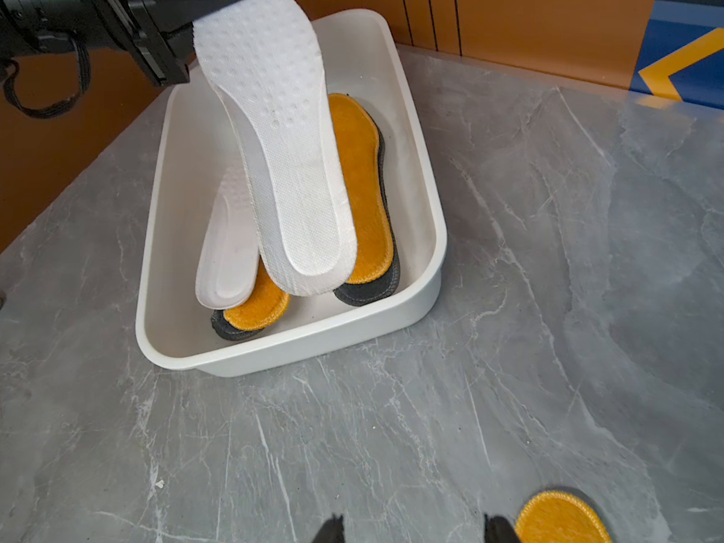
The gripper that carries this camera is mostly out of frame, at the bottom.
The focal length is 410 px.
[request] distance from fingertips to the white storage box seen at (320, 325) (centimetres)?
[reply] 20.1
[request] How much approach distance remains between the fingertips and the orange insole seen at (356, 132) (centimetres)?
[reply] 38.8
[request] Tell me the horizontal and vertical moves to align the end effector with the orange insole seen at (356, 132). [centimetres] Positive means right and up.
[reply] (-6.4, 5.3)
